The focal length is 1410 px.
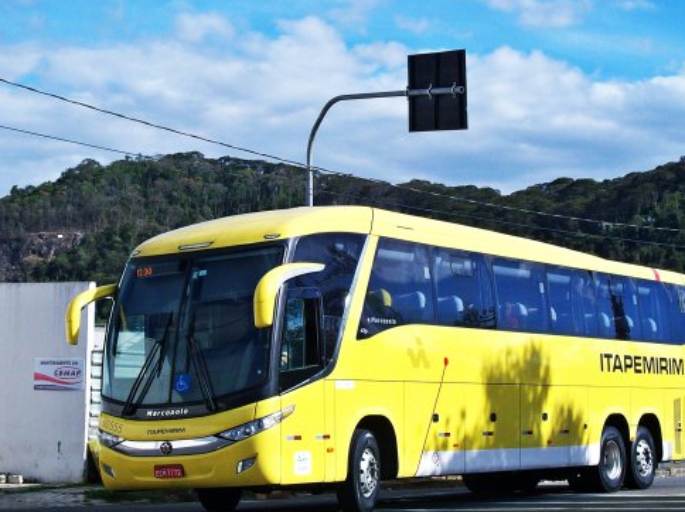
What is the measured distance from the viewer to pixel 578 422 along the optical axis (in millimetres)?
22903

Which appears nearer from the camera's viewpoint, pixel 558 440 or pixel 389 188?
pixel 558 440

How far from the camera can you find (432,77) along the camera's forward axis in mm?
25591

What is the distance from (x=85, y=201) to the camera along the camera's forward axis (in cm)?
7865

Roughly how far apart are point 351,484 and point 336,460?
421 mm

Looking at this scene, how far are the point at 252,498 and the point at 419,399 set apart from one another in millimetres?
5058

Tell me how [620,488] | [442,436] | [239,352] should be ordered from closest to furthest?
[239,352] → [442,436] → [620,488]

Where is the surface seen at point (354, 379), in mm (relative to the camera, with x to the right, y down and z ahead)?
(148, 1520, 17310)

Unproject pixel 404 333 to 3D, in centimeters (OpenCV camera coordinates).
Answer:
(81, 101, 1845)

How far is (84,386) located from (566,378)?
9.03 meters

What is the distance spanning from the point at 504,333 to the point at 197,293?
19.6ft

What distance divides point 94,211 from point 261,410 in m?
62.5

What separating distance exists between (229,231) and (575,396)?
805cm

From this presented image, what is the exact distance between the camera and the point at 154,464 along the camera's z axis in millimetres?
16386

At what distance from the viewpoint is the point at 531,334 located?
2173 cm

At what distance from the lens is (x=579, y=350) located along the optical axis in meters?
23.1

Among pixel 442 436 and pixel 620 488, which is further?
pixel 620 488

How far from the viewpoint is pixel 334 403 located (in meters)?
16.9

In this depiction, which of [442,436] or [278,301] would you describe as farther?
[442,436]

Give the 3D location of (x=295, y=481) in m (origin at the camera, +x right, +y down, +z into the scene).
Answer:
(-0.54, 2.58, 16.13)

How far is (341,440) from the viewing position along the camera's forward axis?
1694cm

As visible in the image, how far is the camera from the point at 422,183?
79156 millimetres

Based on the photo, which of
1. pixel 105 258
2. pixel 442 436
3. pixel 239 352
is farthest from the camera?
pixel 105 258
